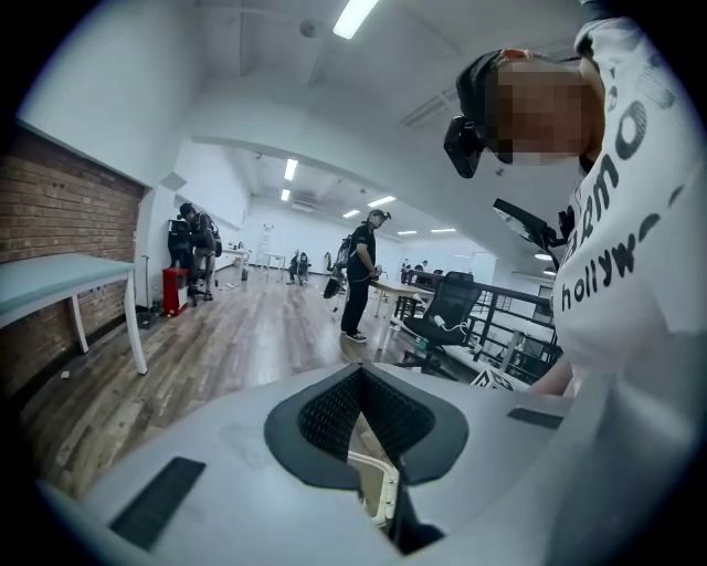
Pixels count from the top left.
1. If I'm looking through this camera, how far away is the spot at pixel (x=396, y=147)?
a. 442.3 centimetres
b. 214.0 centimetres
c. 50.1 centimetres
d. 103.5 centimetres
b
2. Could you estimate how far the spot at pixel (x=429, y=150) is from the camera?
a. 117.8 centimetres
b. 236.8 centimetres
b
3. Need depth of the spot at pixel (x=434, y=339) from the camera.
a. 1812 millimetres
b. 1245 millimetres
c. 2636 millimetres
b
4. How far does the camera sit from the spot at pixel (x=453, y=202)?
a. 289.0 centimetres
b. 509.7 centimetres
a
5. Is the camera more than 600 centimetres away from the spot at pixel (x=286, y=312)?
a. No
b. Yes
a
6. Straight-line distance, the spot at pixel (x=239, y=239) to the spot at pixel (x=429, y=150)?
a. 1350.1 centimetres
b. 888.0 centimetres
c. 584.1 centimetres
c
